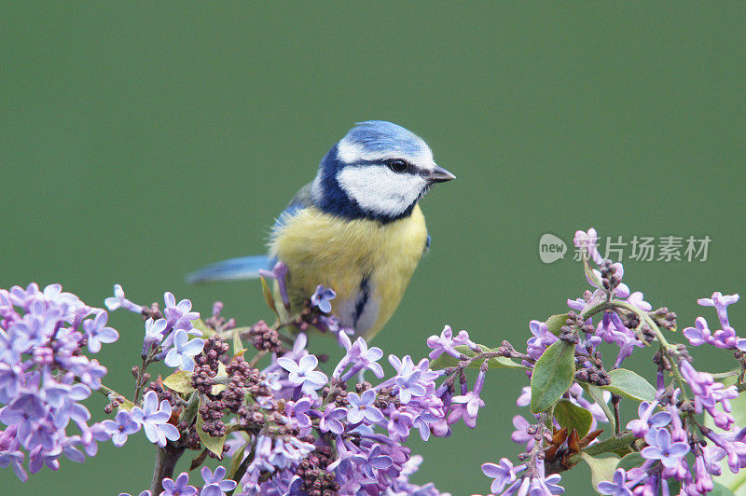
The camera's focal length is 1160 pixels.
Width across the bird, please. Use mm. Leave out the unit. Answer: 41
